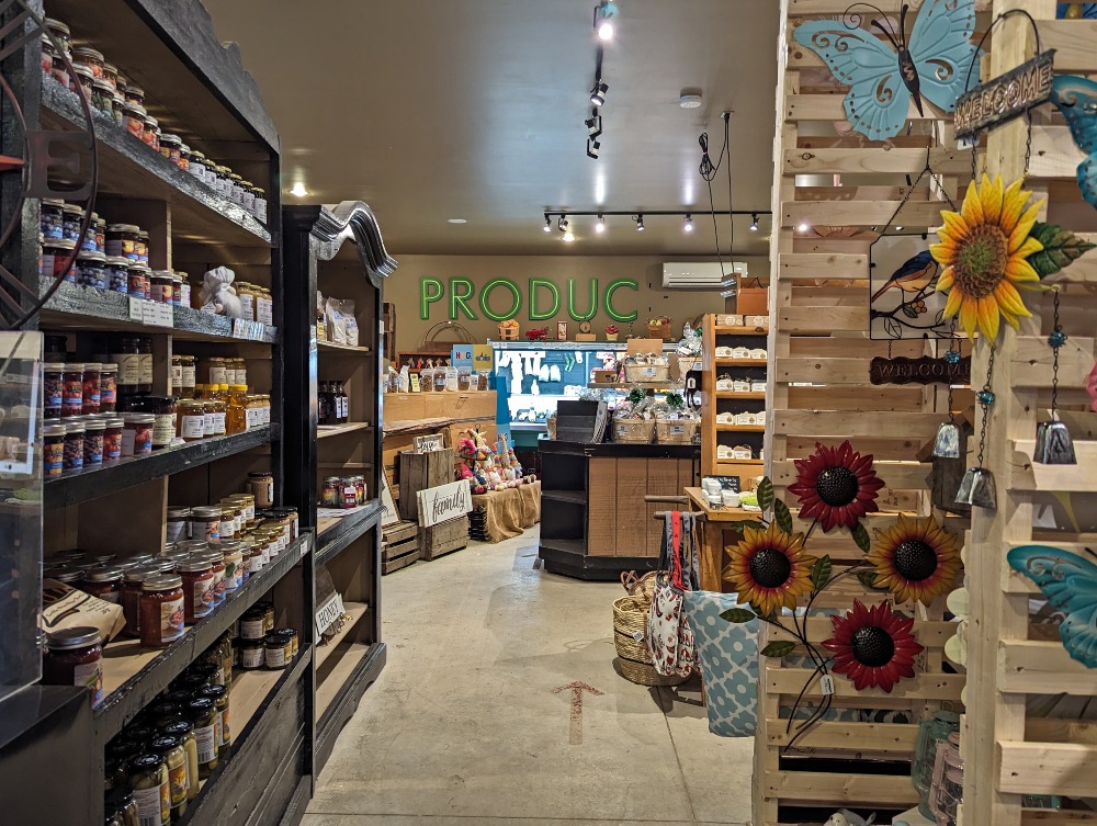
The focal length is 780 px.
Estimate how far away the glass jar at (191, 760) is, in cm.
201.4
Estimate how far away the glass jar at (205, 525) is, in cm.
244.1
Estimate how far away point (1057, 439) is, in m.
1.168
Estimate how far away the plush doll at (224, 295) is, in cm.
246.7
